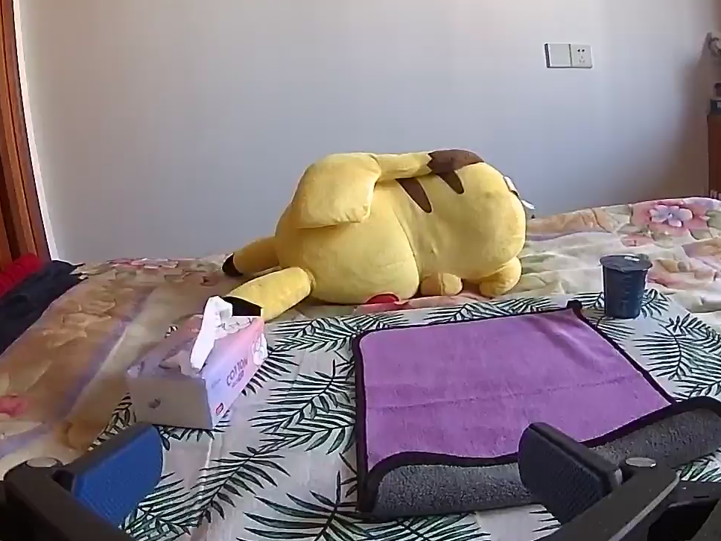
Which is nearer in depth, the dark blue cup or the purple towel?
the purple towel
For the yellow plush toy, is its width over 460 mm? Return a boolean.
false
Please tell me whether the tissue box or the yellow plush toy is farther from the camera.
the yellow plush toy
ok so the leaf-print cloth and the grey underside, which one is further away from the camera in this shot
the leaf-print cloth
